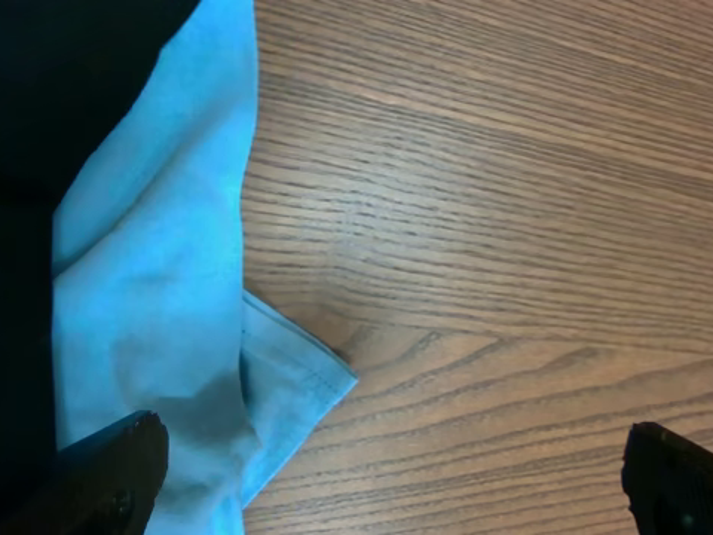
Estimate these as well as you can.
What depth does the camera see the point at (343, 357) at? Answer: 200 mm or so.
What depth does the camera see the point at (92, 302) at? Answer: 166 mm or so.
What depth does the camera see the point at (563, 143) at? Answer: 211 mm or so.
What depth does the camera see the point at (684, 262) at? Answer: 232 mm or so.
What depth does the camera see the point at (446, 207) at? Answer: 202 mm or so.
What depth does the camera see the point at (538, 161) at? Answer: 209 mm or so.
